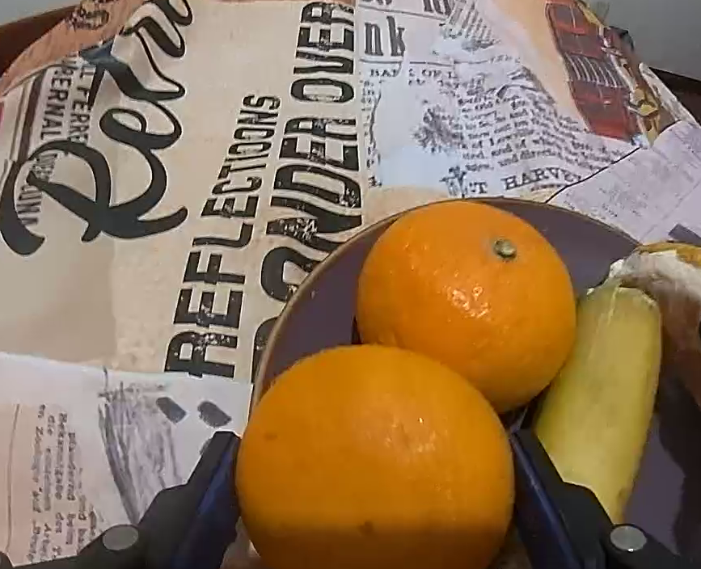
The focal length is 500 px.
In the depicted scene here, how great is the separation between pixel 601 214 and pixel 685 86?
2.16 metres

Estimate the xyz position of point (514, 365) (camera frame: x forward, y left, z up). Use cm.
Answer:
(12.6, -4.3, -2.1)

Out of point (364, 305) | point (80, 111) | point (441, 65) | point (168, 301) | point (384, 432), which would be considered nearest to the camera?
point (384, 432)

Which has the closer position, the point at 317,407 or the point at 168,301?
the point at 317,407

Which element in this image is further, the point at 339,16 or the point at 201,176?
the point at 339,16

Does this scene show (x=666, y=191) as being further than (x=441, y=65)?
No

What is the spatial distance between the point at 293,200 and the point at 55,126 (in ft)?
0.55

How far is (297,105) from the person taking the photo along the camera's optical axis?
0.30 metres

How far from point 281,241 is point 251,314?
0.04 metres

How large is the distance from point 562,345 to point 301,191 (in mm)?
134

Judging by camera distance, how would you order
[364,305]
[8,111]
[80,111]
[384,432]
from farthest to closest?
1. [80,111]
2. [8,111]
3. [364,305]
4. [384,432]

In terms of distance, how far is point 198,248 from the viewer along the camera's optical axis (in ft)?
0.61

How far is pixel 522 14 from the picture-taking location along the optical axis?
1.303 feet

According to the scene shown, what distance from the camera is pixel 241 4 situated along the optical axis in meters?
0.35

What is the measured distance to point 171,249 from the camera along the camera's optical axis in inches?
7.32

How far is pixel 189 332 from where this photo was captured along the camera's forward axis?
161 mm

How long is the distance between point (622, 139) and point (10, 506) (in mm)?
372

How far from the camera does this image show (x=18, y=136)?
0.760 feet

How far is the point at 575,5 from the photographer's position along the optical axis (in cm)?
45.1

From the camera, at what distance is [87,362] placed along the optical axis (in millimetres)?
147

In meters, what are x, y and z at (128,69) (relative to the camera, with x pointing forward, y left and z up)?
(0.281, 0.146, 0.141)

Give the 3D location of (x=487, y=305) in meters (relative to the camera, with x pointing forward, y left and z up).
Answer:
(0.124, -0.035, -0.005)
